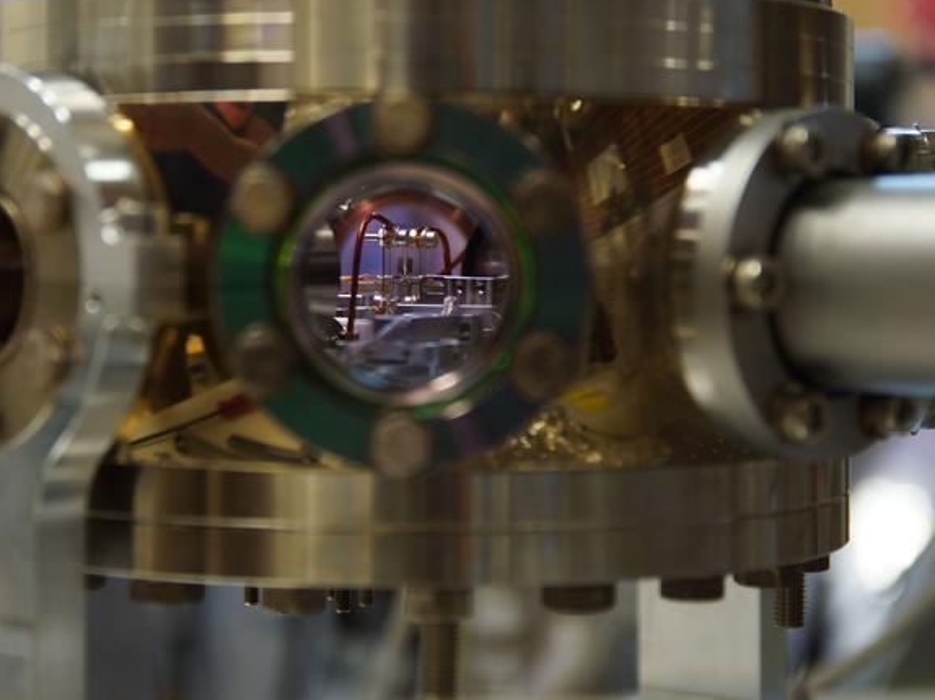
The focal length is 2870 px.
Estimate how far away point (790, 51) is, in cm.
60.1
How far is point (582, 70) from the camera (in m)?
0.571
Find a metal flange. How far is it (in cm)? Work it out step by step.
Location: (753, 280)
Edges: (753, 443), (763, 114)
Apparent size = √((763 - 753)² + (443 - 114)²) = 329 px
Real size ≈ 6.5 cm
Distance from the camera = focal length × real size / apparent size = 2870 × 6.5 / 329 = 56.7 cm
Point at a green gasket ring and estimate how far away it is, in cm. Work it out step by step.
Location: (536, 271)
Edges: (217, 267), (588, 293)
Apparent size = √((588 - 217)² + (293 - 267)²) = 372 px
Real size ≈ 7.2 cm
Distance from the camera = focal length × real size / apparent size = 2870 × 7.2 / 372 = 55.5 cm
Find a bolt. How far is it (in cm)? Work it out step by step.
Location: (579, 599)
Edges: (539, 599), (614, 599)
Apparent size = 614 - 539 = 75 px
Real size ≈ 1.5 cm
Distance from the camera = focal length × real size / apparent size = 2870 × 1.5 / 75 = 57.4 cm
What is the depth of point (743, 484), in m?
0.591
